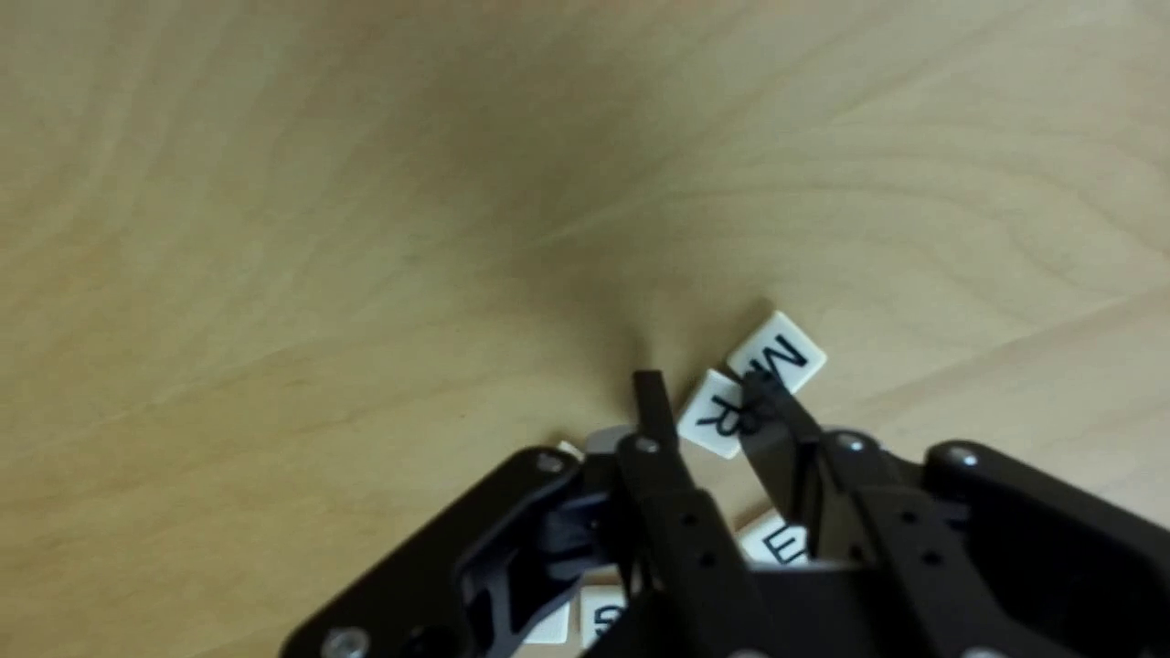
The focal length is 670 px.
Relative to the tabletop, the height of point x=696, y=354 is 0 mm.
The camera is 162 mm above the tabletop.
